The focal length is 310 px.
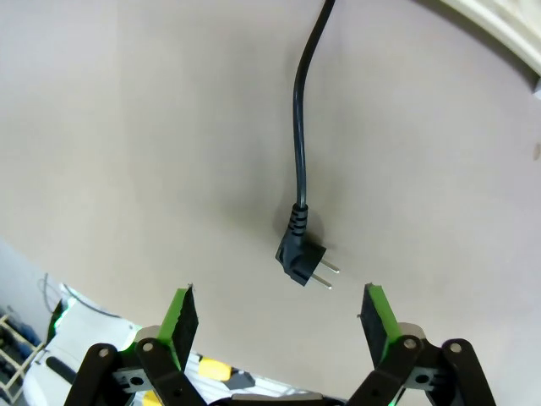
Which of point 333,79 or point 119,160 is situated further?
point 119,160

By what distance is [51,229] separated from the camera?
29.0 cm

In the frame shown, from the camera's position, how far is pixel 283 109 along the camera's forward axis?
0.217 m

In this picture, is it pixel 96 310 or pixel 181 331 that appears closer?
pixel 181 331

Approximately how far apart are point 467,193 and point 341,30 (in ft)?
0.534

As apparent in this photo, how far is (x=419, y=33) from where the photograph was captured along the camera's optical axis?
0.180 meters

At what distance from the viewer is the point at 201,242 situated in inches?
10.56

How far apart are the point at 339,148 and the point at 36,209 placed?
1.100 ft

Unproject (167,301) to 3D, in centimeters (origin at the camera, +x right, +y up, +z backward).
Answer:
(-11.3, -9.7, -30.2)

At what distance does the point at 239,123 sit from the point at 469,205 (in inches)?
7.92

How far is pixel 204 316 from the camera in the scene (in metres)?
0.303

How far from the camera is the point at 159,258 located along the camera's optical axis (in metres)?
0.281

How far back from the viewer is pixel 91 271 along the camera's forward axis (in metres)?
0.303

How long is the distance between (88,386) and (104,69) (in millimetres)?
245

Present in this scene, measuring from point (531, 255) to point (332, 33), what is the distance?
282 mm

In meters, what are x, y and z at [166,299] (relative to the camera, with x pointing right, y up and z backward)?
(-0.114, -0.094, -0.300)

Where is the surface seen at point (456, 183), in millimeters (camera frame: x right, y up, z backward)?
(147, 21, -219)

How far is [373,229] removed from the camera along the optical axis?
9.60 inches

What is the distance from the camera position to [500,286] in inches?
9.81

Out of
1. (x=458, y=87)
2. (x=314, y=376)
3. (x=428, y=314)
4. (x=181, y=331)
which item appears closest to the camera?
(x=181, y=331)

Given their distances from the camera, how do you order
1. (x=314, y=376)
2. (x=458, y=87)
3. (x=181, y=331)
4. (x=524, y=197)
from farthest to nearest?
(x=314, y=376), (x=524, y=197), (x=458, y=87), (x=181, y=331)

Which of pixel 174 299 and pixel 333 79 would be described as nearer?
pixel 174 299

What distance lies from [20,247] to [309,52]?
419 millimetres
